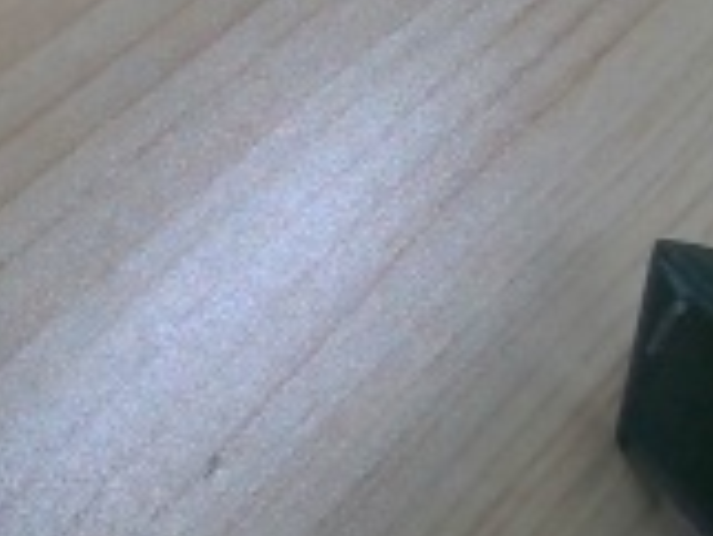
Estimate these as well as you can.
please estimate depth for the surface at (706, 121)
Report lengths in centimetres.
Approx. 13.3 centimetres
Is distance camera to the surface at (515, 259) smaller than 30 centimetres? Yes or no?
Yes
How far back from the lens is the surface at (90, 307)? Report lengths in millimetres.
Approx. 106 millimetres
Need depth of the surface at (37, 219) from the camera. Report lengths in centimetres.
Approx. 11.0 centimetres
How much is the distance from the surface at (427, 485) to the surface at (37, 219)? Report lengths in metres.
Approx. 0.054 metres
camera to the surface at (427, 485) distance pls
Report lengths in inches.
Approx. 4.1 inches
